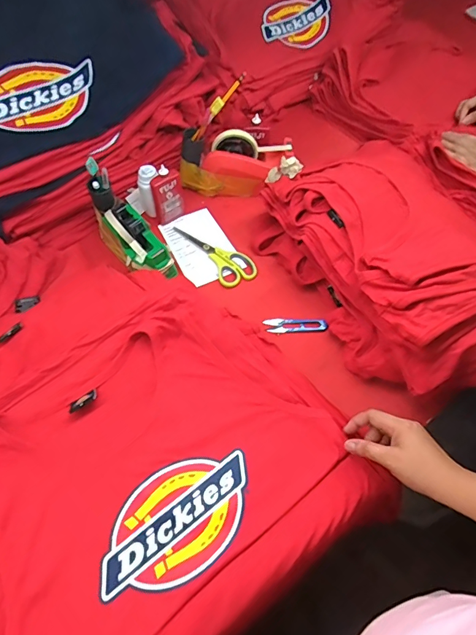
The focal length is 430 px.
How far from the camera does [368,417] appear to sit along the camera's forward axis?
58.9cm

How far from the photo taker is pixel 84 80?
77.5 centimetres

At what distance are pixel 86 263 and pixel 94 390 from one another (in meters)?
0.263

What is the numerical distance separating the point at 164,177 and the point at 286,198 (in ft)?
0.726

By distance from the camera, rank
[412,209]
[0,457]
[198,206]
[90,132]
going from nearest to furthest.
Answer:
1. [0,457]
2. [412,209]
3. [90,132]
4. [198,206]

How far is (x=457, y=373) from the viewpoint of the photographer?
63.5 centimetres

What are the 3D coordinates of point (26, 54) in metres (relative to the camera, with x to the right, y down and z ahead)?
(-0.377, -0.467, 0.762)

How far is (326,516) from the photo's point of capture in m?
0.572

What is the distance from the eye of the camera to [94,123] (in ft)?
2.545

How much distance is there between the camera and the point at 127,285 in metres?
0.694

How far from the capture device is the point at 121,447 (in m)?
0.605

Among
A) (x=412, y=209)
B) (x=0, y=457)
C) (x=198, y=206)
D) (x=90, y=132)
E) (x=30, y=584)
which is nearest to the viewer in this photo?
(x=30, y=584)

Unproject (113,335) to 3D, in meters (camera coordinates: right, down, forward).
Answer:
(-0.190, 0.028, 0.654)

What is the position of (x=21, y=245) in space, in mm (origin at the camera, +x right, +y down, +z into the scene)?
(-376, -125, 743)

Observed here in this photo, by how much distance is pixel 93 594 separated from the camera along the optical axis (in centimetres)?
52.3

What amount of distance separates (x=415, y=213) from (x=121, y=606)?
2.278 ft

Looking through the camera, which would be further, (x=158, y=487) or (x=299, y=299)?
(x=299, y=299)

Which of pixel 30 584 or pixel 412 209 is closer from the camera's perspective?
pixel 30 584

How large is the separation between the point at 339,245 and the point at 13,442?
1.836 feet

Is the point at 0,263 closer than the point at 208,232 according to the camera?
Yes

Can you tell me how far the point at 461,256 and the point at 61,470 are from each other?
656mm

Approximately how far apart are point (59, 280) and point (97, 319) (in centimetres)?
15.2

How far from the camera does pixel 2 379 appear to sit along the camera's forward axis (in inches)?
24.78
